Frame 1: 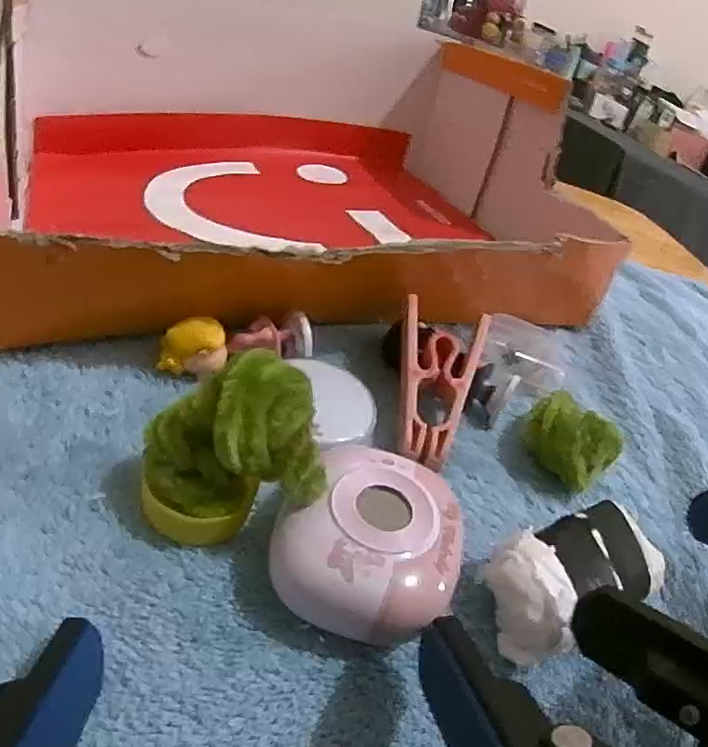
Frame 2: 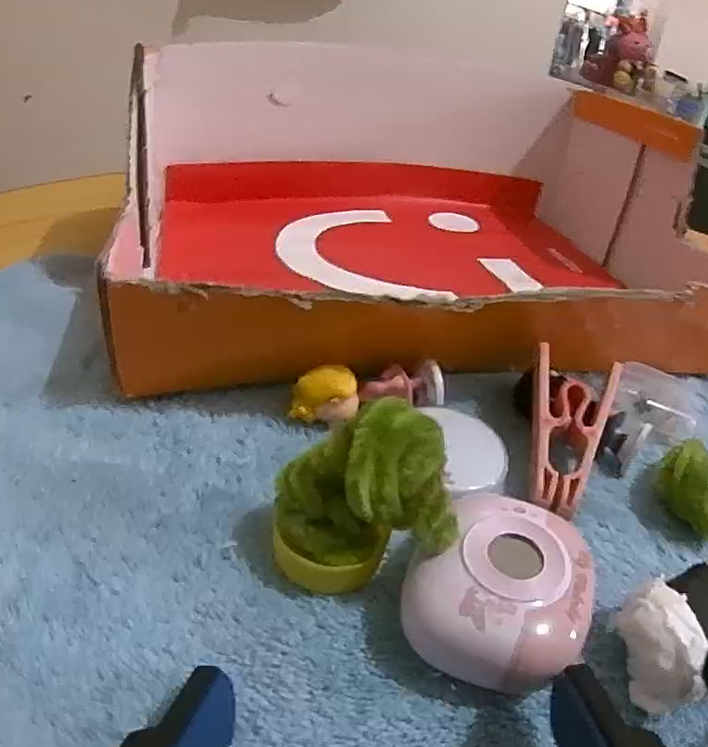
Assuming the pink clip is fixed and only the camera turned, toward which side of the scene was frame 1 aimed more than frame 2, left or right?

Right.

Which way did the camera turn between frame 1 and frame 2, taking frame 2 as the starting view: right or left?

Right.

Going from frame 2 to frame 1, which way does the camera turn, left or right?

Right.

